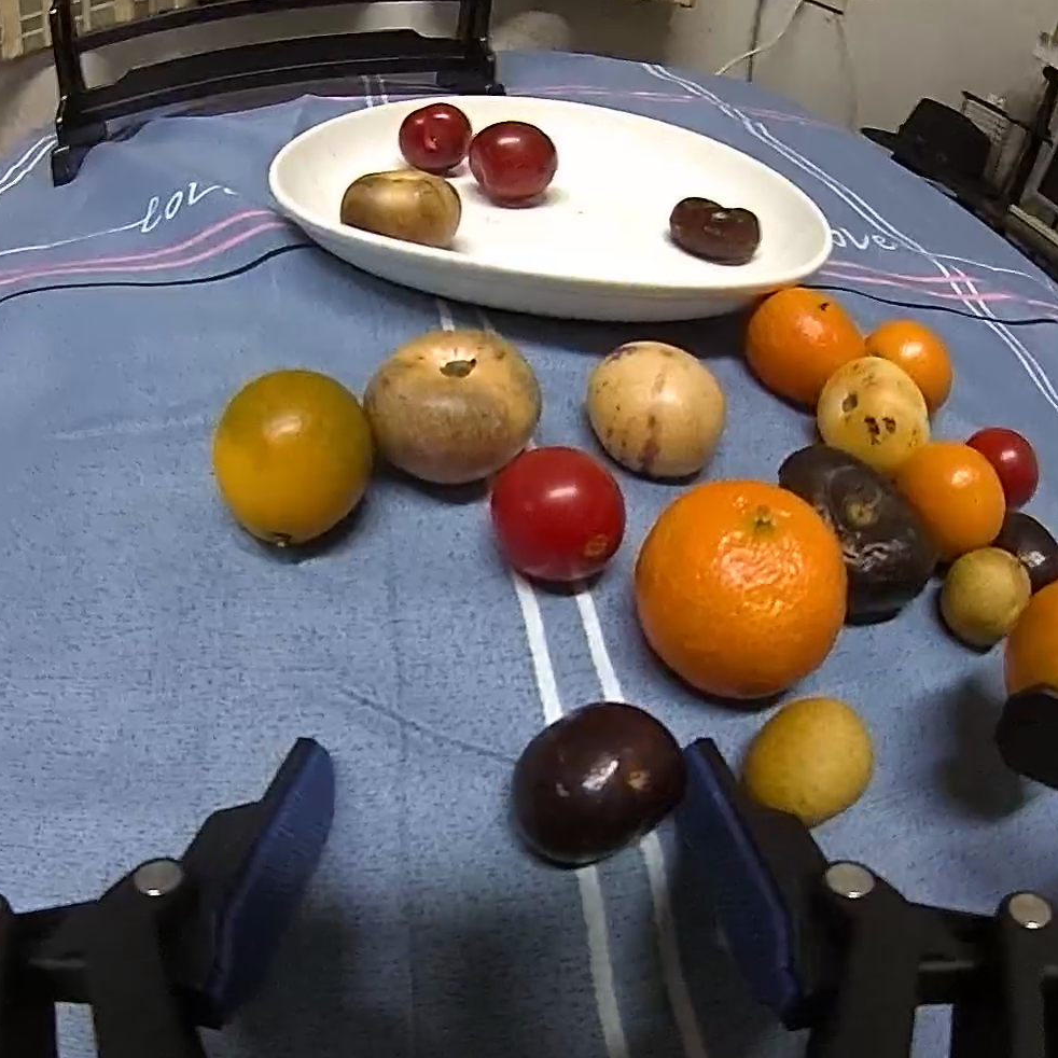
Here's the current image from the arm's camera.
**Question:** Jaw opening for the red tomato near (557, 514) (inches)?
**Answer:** 1 in

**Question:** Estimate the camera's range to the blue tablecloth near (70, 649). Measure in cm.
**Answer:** 13 cm

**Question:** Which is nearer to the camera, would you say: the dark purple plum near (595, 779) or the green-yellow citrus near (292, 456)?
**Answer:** the dark purple plum

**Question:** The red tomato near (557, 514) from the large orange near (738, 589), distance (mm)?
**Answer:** 41 mm

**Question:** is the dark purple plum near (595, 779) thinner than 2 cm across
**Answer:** no

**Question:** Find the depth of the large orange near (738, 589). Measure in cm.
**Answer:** 12 cm

